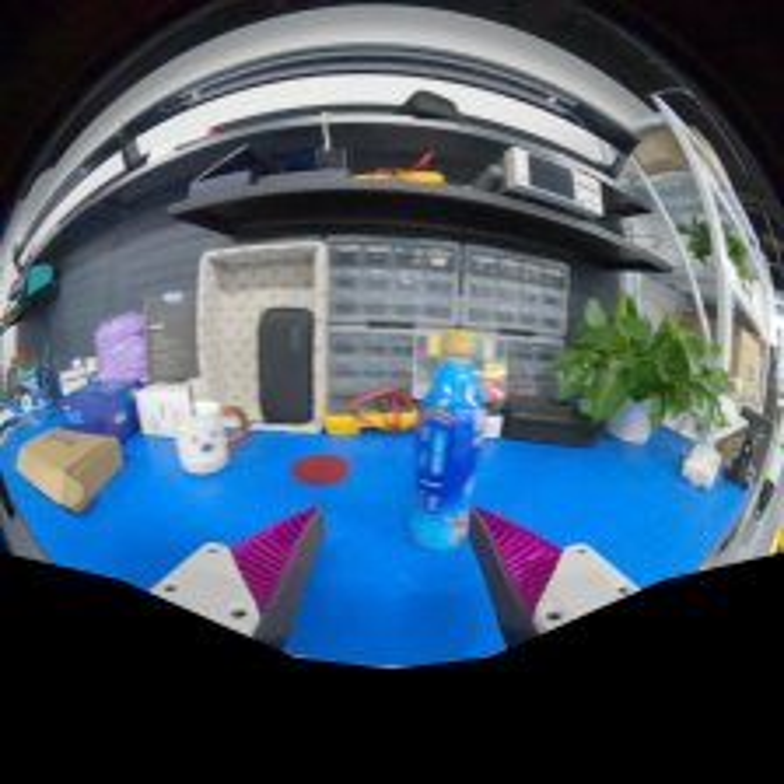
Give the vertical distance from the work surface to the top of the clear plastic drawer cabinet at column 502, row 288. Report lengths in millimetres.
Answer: 361 mm.
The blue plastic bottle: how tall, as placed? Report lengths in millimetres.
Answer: 218 mm.
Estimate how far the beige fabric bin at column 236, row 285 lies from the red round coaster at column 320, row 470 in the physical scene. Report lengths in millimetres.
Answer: 420 mm.
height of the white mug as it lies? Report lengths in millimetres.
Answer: 96 mm.
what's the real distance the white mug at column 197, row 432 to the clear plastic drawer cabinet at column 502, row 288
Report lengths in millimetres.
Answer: 635 mm.
